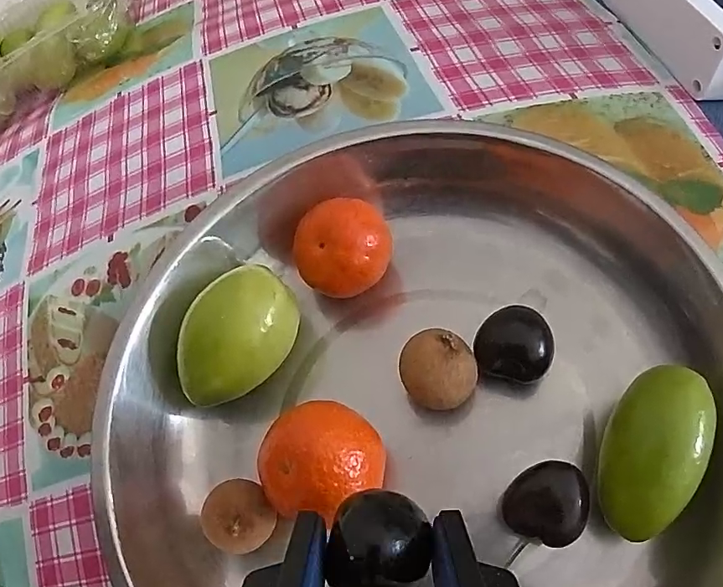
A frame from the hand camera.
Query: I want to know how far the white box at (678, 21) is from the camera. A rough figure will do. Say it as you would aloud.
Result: Two hundred twenty-one millimetres.
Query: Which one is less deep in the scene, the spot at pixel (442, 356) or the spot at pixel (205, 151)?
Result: The spot at pixel (442, 356).
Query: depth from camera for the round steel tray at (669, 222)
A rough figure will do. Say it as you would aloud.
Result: One hundred sixty millimetres.
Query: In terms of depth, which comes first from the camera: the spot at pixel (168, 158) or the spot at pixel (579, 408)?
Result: The spot at pixel (579, 408).
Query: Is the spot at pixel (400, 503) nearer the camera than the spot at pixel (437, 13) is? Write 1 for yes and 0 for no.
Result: 1
